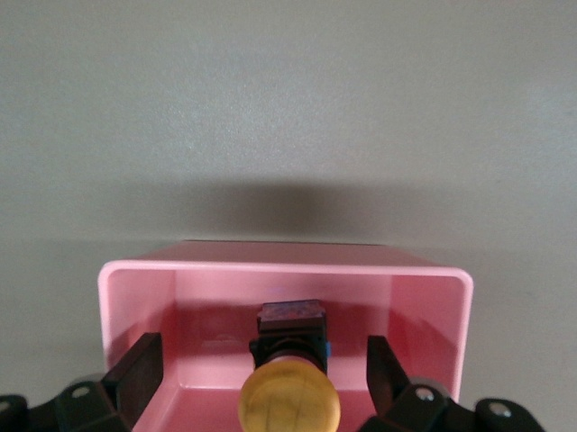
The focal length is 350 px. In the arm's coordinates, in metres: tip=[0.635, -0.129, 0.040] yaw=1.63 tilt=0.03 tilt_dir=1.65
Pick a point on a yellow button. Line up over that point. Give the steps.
Yellow button: at (287, 396)
Spot straight below the gripper: (267, 344)
Gap right in the image ≈ 0.008 m
Gap up in the image ≈ -0.002 m
Image right, in the arm's axes = (cos(yaw), sin(yaw)) = (cos(1.63), sin(1.63)) = (-0.059, 0.998)
Image up, in the arm's axes = (-sin(yaw), cos(yaw)) = (-0.998, -0.059)
Move = gap right * image right + gap up * image up = 0.008 * (-0.059, 0.998) + (-0.002) * (-0.998, -0.059) = (0.002, 0.008) m
Target = tip + move = (0.635, -0.129) + (0.002, 0.008) = (0.637, -0.121) m
Length of the move = sqrt(0.002^2 + 0.008^2) = 0.008 m
Lined up to begin with (within 0.02 m)? 0.008 < 0.02, so yes
